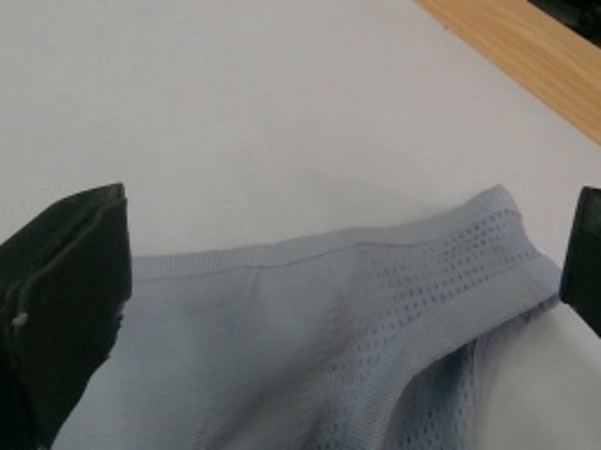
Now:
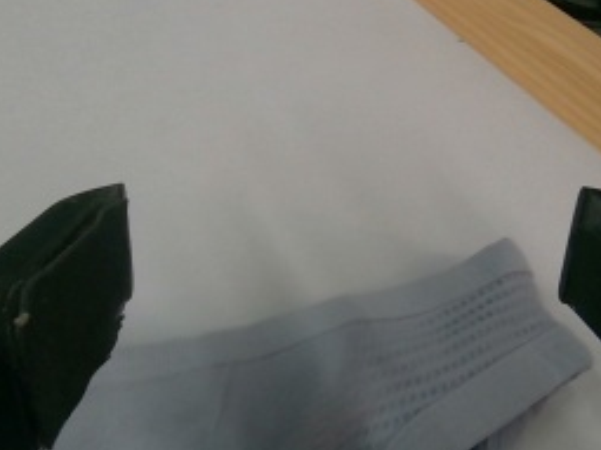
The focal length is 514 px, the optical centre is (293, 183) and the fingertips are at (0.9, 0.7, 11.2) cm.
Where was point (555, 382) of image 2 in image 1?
[541, 298]
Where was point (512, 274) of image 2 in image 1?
[504, 212]
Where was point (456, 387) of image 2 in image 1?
[452, 297]
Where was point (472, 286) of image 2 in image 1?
[468, 222]
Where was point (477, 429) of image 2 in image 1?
[471, 328]
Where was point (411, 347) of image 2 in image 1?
[414, 267]
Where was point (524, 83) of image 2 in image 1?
[504, 68]
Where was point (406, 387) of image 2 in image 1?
[410, 296]
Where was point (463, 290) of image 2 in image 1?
[460, 226]
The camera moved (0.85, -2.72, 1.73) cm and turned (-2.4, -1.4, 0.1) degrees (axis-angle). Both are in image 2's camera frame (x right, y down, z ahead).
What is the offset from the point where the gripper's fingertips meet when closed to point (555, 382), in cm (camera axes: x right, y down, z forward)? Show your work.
In image 1: (541, 298)
Lens distortion: small
With the camera's turn undone = (541, 298) rotated by (2.4, 1.4, -0.1) degrees = (555, 276)
Parallax in y = 276 - 382 = -106 px
Pixels from centre = 276 - 183 = 93 px
Depth = (focal length * move down - pixels from centre * move ahead) / parallax = (514 * (-2.72) - 93 * 1.73) / (-106) = (-1398.08 - 160.89) / (-106) = -1558.97 / (-106) = 14.7 cm
Right of the camera = (x - centre x) * depth / focal length = (555 - 293) * 14.7 / 514 = 7.5 cm
Down from the camera = (y - centre y) * depth / focal length = (382 - 183) * 14.7 / 514 = 5.7 cm
Offset = (right, down, depth) - fingertips = (7.5, 5.7, 14.7) - (0.9, 0.7, 11.2) = (6.6, 5.0, 3.5) cm
Between the fingers? no
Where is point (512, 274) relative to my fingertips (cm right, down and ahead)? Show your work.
In image 1: (504, 212)
Lens distortion: small
With the camera's turn undone = (504, 212) rotated by (2.4, 1.4, -0.1) degrees = (519, 190)
Parallax in y = 190 - 274 = -84 px
Pixels from centre = 190 - 183 = 7 px
Depth = (focal length * move down - pixels from centre * move ahead) / parallax = (514 * (-2.72) - 7 * 1.73) / (-84) = (-1398.08 - 12.11) / (-84) = -1410.19 / (-84) = 16.8 cm
Right of the camera = (x - centre x) * depth / focal length = (512 - 293) * 16.8 / 514 = 7.2 cm
Down from the camera = (y - centre y) * depth / focal length = (274 - 183) * 16.8 / 514 = 3.0 cm
Offset = (right, down, depth) - fingertips = (7.2, 3.0, 16.8) - (0.9, 0.7, 11.2) = (6.3, 2.3, 5.6) cm
Between the fingers? no
